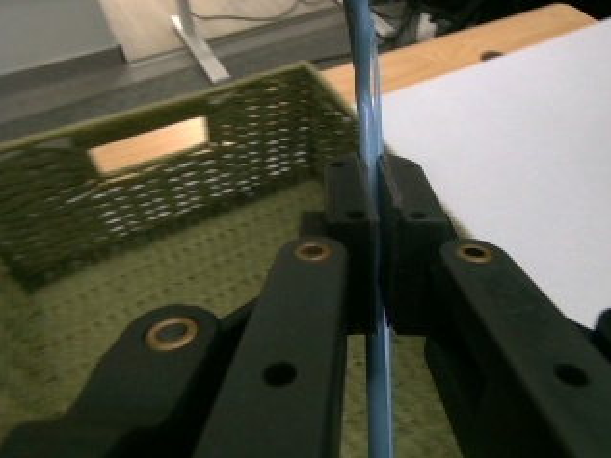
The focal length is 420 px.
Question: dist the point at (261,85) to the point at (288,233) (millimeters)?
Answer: 121 mm

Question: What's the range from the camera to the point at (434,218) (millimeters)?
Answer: 85 mm

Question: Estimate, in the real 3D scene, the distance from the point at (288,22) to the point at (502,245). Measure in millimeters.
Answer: 1839 mm

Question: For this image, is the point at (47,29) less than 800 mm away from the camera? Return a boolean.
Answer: False

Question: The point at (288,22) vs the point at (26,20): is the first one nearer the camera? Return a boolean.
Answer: False

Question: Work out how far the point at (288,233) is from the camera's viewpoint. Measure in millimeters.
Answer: 360 mm

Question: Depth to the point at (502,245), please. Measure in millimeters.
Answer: 357 mm

